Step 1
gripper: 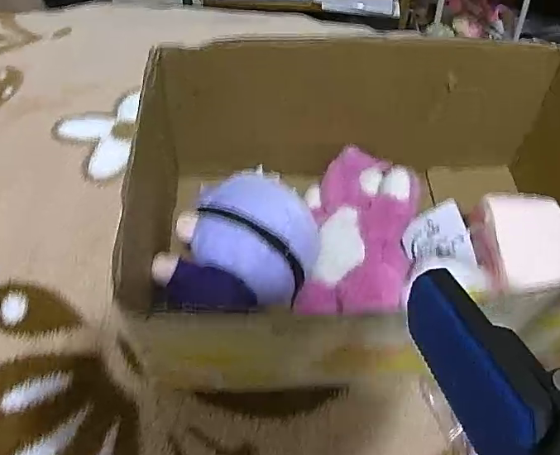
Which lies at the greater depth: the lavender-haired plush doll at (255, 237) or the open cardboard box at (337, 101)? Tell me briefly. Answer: Looks like the open cardboard box.
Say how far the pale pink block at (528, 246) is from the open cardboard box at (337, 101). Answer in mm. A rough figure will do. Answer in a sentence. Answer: It comes to 133 millimetres.
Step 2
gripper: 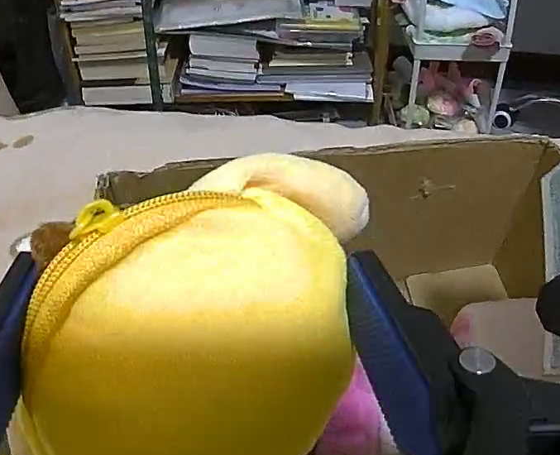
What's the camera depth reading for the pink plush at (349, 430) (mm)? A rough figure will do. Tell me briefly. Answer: Maybe 209 millimetres.
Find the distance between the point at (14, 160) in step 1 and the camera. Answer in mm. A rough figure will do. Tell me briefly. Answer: Somewhere near 335 millimetres.
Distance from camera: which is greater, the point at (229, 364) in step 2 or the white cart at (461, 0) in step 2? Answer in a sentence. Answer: The white cart at (461, 0) in step 2 is the farther one.
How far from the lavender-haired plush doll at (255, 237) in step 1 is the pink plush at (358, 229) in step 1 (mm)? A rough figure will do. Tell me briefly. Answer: ~56 millimetres
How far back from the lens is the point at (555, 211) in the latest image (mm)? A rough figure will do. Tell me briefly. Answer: Maybe 163 millimetres.
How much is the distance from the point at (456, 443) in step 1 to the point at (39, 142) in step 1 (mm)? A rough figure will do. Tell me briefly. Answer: Looks like 343 millimetres.
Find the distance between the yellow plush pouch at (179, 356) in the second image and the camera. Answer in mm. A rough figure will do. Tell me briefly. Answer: 94 millimetres, roughly.
